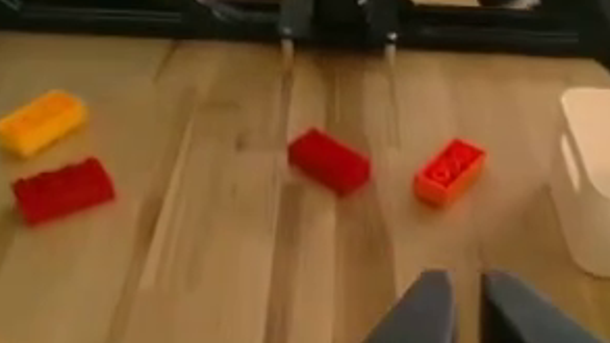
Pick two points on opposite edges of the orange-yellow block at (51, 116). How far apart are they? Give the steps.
Real size ≈ 6.9 cm
Edges: (3, 145), (78, 100)
Size in the image = √((78 − 3)² + (145 − 100)²) = 87 px
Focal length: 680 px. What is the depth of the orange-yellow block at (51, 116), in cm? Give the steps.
Depth = focal length × real size / size in the image = 680 × 6.9 / 87 = 53.9 cm
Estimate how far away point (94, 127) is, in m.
0.58
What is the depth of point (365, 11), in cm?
69.4
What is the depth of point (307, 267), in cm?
48.4
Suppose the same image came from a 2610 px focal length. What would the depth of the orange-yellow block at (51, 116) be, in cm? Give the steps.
Depth = focal length × real size / size in the image = 2610 × 6.9 / 87 = 207.0 cm
